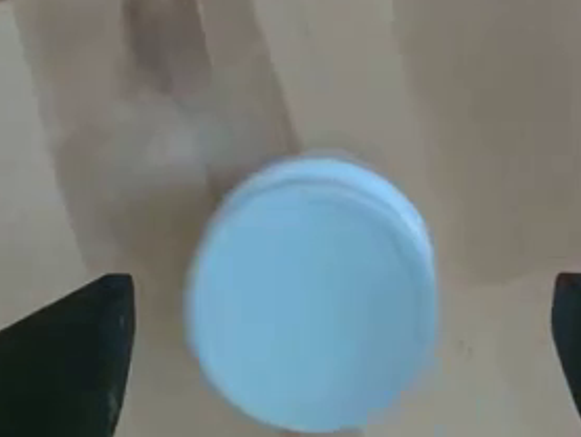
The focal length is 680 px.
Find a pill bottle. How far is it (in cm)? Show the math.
Pixel: (311, 297)
Edges: (185, 295), (437, 295)
Size in pixels = 437 - 185 = 252 px
True size ~ 3.5 cm
Distance from the camera = focal length * true size / size in pixels = 680 * 3.5 / 252 = 9.4 cm
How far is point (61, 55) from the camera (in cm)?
16.3
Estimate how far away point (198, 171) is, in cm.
16.3
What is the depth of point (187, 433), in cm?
16.9
